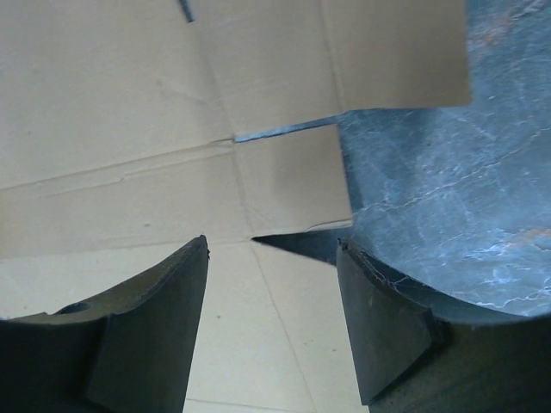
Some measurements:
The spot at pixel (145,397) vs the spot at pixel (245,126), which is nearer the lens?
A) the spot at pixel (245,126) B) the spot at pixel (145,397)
B
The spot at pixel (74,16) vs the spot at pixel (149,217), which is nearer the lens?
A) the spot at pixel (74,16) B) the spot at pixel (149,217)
A
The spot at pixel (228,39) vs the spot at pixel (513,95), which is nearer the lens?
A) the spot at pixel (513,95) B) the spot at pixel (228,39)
A
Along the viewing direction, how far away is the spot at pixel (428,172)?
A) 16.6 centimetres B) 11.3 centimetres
A
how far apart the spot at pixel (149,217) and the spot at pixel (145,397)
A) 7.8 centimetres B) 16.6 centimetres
B
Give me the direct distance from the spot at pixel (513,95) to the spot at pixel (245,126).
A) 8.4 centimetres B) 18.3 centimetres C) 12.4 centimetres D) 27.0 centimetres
C
